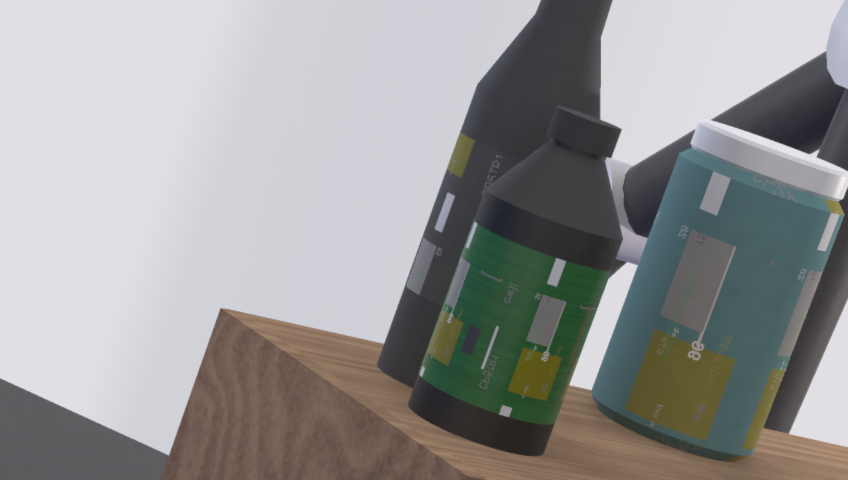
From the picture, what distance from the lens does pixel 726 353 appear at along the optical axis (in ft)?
4.170

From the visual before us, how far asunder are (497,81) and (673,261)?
0.149 metres

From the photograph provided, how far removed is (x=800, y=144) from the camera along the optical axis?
178.5 cm

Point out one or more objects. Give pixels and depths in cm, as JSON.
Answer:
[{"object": "bottle", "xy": [525, 293], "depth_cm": 111.9}]

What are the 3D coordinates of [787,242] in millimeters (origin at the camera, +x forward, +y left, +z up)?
(1266, -174, -1)

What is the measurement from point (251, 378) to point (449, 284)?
0.324ft

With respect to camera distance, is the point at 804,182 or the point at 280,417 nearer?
the point at 280,417

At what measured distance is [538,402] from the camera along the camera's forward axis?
113.2 cm

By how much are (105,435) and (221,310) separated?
201.12 inches

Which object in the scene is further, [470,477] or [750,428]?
[750,428]

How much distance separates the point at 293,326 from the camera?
48.97 inches

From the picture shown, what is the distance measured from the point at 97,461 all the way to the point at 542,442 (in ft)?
16.228

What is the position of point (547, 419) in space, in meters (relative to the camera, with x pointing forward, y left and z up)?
(1.140, -0.053, -0.078)

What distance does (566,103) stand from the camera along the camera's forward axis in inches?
46.55

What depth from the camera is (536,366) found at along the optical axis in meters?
1.126

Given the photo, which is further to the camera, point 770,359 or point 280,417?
point 770,359

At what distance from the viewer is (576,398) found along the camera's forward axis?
1.324 meters

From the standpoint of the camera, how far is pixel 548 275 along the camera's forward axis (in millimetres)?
1118
